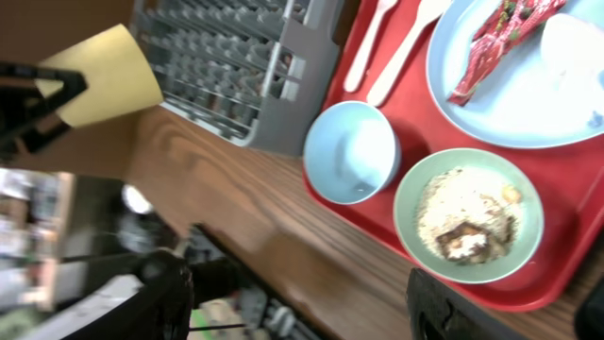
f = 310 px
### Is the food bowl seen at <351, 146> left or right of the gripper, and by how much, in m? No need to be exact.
0.07 m right

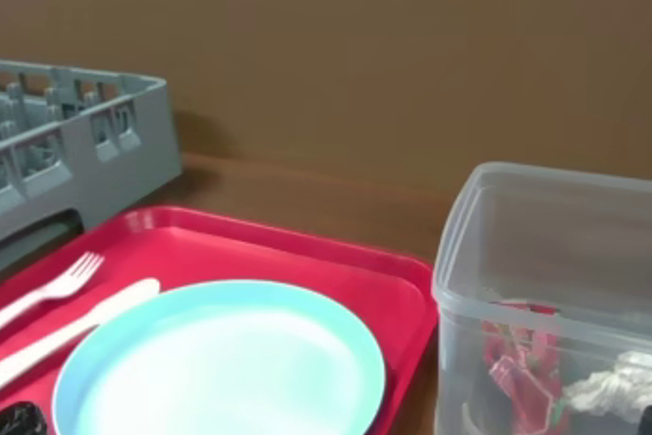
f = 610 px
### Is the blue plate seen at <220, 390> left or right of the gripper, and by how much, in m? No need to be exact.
0.07 m left

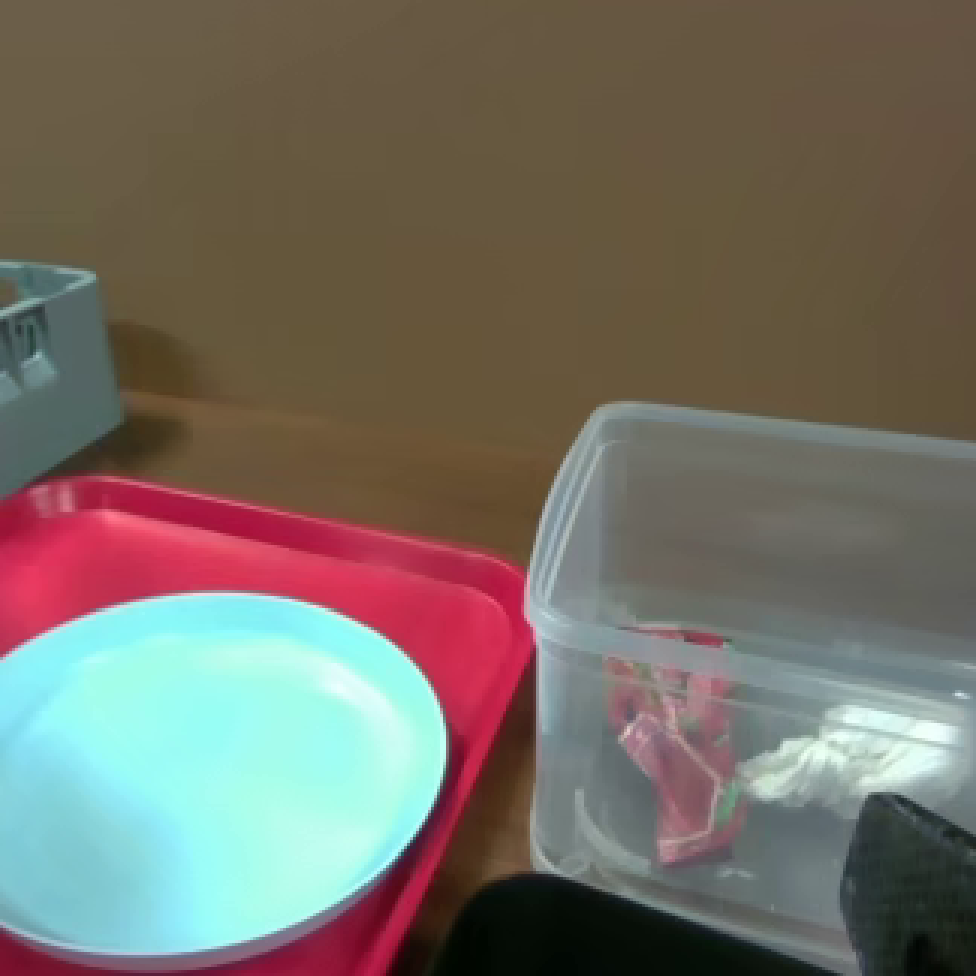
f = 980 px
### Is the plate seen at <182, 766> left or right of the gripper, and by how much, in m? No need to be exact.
0.07 m left

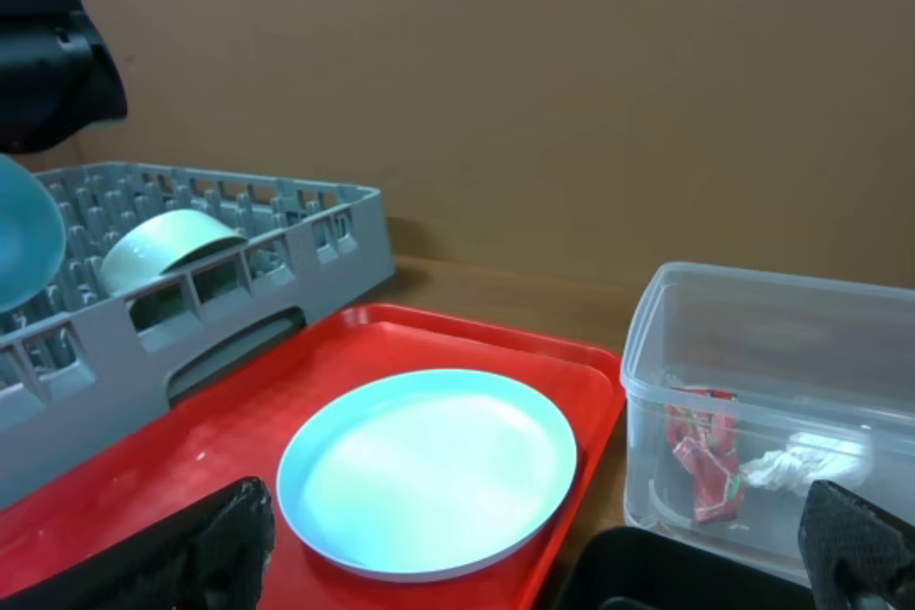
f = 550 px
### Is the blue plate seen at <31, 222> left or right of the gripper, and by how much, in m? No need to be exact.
0.32 m left

